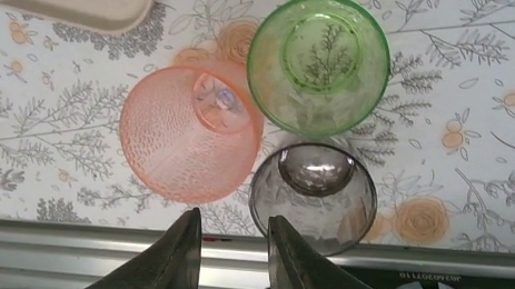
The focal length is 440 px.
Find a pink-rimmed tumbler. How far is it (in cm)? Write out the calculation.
Location: (178, 160)
Edges: (181, 66), (204, 203)
Size in pixels = sqrt((204 - 181)**2 + (203 - 66)**2) = 139 px
Physical size ~ 7.7 cm
Depth = focal length * physical size / size in pixels = 440 * 7.7 / 139 = 24.4 cm
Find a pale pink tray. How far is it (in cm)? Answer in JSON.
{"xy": [109, 8], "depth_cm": 31.2}
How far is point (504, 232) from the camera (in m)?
0.315
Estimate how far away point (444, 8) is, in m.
0.272
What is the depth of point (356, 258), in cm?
34.8
